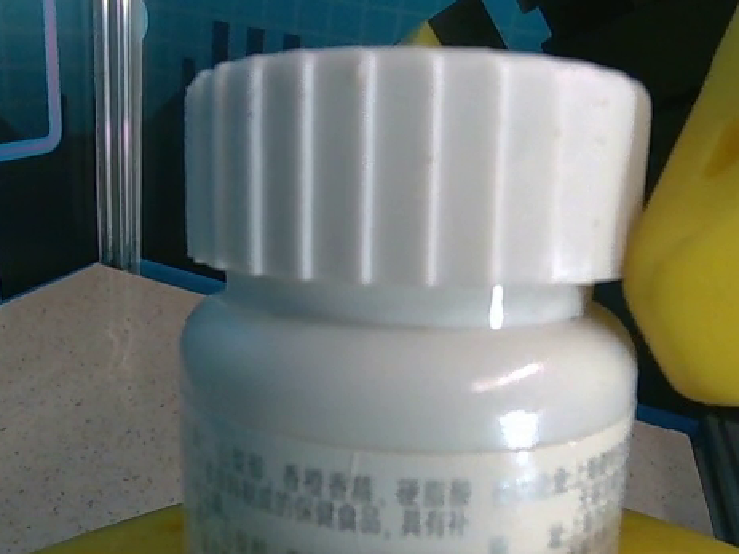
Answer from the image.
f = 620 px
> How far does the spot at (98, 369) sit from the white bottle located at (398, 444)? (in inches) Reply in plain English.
The white bottle located at (398, 444) and the spot at (98, 369) are 22.7 in apart.
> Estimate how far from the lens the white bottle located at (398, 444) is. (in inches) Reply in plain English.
The depth of the white bottle located at (398, 444) is 2.0 in.
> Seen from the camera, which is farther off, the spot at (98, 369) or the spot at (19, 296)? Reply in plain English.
Of the spot at (98, 369) and the spot at (19, 296), the one sitting further away is the spot at (19, 296).
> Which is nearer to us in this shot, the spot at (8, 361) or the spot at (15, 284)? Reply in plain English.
Out of the spot at (8, 361) and the spot at (15, 284), closest to the camera is the spot at (8, 361).
